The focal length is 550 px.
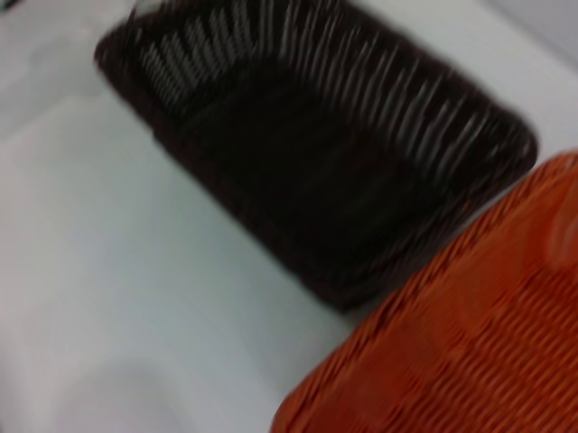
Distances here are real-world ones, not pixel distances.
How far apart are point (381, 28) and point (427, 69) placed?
0.051 m

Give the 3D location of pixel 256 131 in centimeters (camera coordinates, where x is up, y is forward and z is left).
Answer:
(7.7, 48.8, 3.4)

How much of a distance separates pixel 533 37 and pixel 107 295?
471mm

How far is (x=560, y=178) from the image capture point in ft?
1.132

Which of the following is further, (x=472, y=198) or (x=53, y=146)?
(x=53, y=146)

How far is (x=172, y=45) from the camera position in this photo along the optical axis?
0.461 meters

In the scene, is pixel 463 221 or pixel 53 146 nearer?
pixel 463 221

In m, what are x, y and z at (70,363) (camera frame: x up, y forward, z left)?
(-0.101, 0.382, 0.155)

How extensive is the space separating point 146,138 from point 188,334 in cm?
19.3

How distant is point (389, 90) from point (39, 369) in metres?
0.333

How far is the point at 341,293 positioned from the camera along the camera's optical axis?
332 mm

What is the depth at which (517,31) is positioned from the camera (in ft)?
1.836

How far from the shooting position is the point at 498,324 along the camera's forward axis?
370 mm

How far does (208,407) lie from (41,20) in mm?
454

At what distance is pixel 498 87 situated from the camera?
20.25 inches

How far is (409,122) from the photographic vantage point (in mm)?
442

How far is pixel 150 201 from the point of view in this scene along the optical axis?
454 mm

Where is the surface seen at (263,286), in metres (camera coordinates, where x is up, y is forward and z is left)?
(-0.052, 0.411, 0.024)

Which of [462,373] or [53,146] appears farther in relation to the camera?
[53,146]

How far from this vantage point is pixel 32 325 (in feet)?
1.306

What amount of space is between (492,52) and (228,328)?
0.374m
